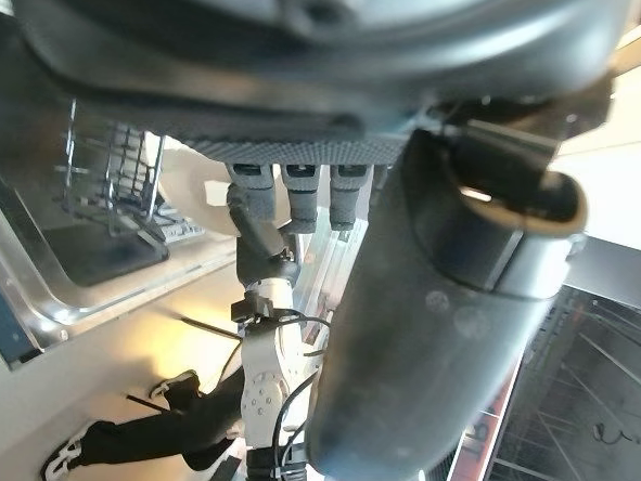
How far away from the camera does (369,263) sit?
62mm

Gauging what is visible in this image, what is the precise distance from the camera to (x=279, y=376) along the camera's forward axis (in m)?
0.37

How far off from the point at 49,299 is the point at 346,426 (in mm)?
481

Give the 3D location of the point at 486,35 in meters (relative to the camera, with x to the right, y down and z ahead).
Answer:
(0.022, -0.027, 0.043)

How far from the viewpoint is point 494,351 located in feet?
0.18

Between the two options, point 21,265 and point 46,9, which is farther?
point 21,265

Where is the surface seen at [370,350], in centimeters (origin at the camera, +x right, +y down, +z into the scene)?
(1.0, 2.2, 6.4)

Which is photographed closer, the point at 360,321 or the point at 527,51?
the point at 527,51

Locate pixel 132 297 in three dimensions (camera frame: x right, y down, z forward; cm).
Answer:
(-26.6, 8.2, 48.8)

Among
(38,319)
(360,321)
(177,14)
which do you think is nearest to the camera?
(177,14)

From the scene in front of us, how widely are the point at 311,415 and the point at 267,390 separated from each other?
308 millimetres

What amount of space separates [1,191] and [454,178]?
55.5 cm

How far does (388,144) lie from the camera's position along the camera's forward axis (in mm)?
77

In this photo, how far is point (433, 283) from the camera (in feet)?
0.17

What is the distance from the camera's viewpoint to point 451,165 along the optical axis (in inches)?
2.04

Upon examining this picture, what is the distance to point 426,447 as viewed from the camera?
75 mm

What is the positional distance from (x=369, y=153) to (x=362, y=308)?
1.56 inches

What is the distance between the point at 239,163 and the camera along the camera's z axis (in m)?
0.09

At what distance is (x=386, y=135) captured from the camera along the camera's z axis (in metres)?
0.06

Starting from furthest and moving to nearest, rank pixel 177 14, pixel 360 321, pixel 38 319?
pixel 38 319 → pixel 360 321 → pixel 177 14

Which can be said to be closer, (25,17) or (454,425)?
(25,17)

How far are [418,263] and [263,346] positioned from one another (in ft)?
1.17

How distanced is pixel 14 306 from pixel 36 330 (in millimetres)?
38
